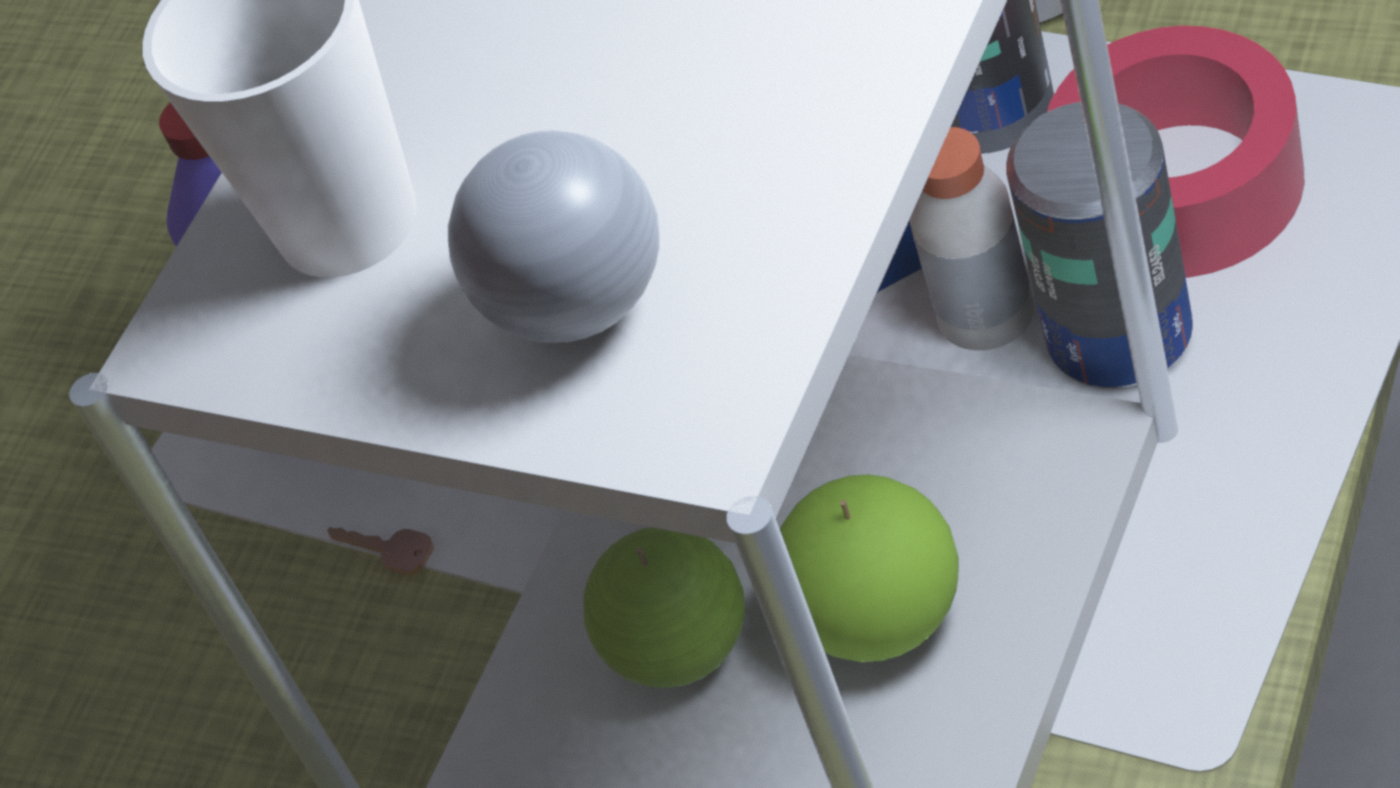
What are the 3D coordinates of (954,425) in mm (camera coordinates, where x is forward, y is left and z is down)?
(1304, -111, 14)

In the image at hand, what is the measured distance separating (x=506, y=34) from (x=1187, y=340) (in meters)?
0.400

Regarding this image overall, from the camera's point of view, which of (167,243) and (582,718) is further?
(167,243)

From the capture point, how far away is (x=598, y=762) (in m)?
1.238

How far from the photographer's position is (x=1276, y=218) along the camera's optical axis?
4.403 ft

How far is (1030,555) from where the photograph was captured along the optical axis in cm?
125.2

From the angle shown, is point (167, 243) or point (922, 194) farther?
point (167, 243)

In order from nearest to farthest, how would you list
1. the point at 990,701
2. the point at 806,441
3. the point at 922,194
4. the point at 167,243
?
the point at 806,441
the point at 990,701
the point at 922,194
the point at 167,243

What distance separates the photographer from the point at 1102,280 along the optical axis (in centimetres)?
125.7

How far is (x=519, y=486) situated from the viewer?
0.933 metres

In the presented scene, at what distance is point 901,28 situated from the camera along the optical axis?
1007mm

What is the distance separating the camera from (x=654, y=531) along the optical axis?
1233mm

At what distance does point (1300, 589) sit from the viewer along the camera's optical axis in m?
1.232

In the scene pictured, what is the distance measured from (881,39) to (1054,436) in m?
0.327

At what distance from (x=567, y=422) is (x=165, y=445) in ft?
1.788

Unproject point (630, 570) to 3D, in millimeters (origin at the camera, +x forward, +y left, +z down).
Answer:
(1218, 28, 72)

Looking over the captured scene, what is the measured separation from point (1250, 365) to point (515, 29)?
0.416m
